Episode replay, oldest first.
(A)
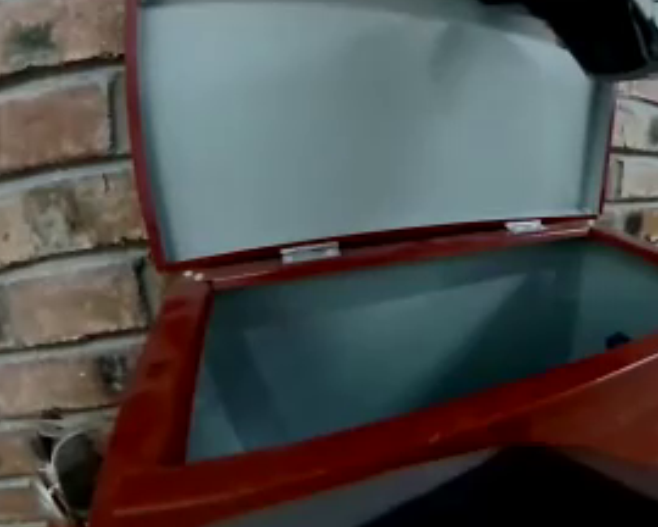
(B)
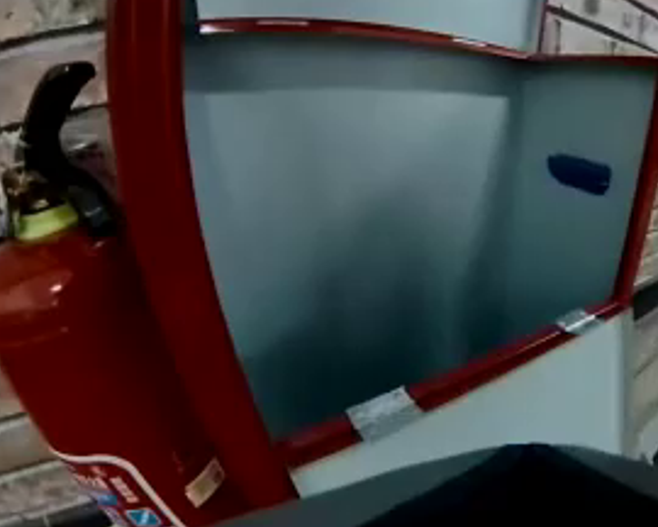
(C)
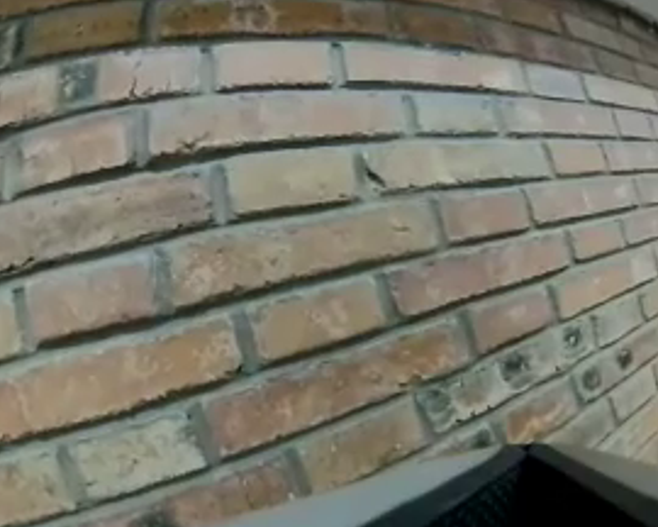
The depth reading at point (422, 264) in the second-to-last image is 0.40 meters.
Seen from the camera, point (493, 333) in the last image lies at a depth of 0.34 meters.
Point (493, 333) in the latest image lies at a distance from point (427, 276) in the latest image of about 0.09 meters.
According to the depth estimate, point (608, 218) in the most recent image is 0.40 meters from the camera.
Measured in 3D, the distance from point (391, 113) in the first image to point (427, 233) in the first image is 0.09 meters.
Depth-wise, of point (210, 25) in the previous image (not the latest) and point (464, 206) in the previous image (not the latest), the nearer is point (210, 25) in the previous image (not the latest).
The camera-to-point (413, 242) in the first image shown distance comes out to 0.26 meters.
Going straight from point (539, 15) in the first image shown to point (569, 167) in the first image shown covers 0.14 meters.
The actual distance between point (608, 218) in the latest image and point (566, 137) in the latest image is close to 0.13 meters.
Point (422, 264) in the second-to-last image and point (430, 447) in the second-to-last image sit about 0.22 meters from each other.
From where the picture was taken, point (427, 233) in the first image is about 0.26 meters away.
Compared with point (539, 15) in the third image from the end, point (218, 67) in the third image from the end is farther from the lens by 0.06 meters.
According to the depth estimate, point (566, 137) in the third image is 0.40 meters from the camera.
